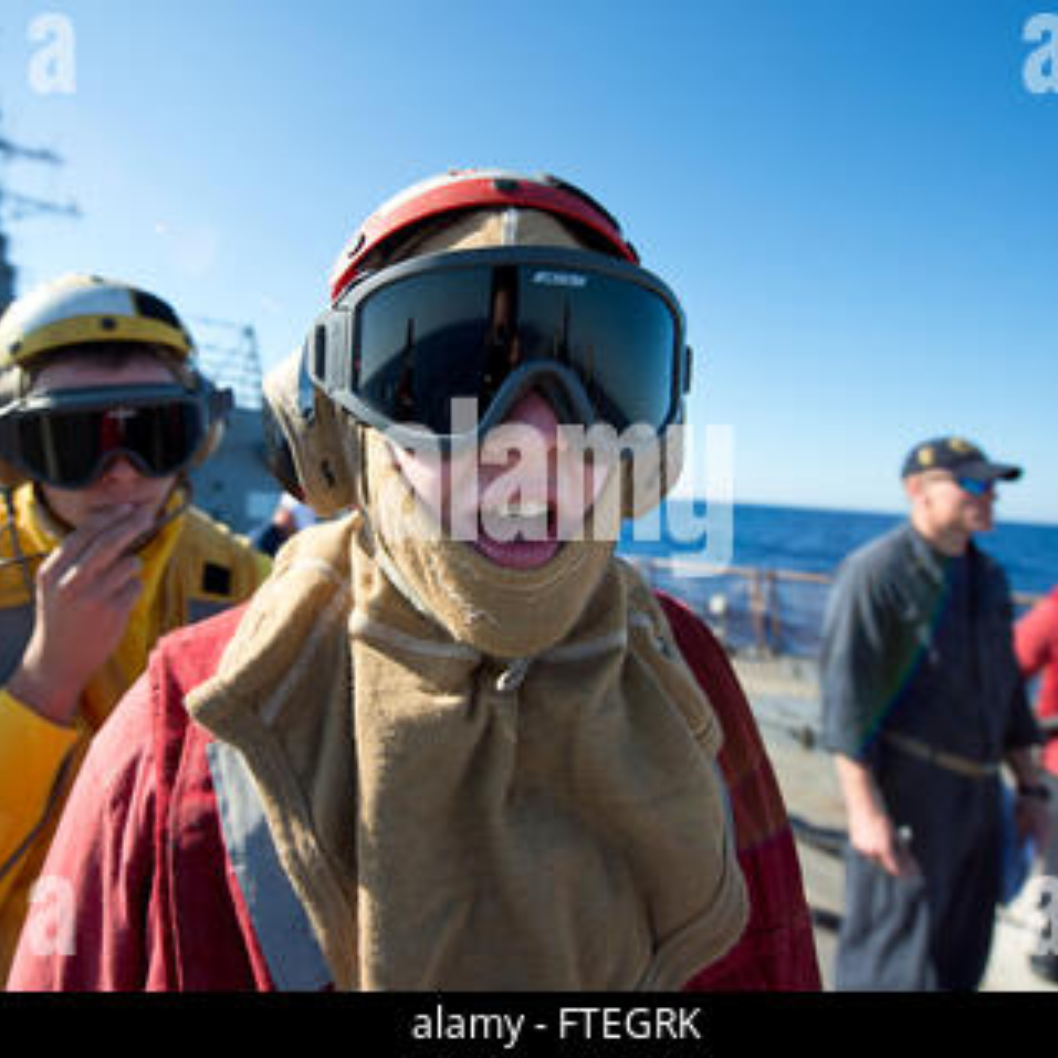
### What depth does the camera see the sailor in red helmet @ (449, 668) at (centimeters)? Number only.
40.6

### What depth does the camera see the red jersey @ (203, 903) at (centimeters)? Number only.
39.7

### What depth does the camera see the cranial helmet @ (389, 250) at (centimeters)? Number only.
44.9

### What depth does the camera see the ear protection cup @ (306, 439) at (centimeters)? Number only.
47.8

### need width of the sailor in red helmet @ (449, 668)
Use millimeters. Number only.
461

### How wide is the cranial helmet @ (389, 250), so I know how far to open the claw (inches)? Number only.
9.5

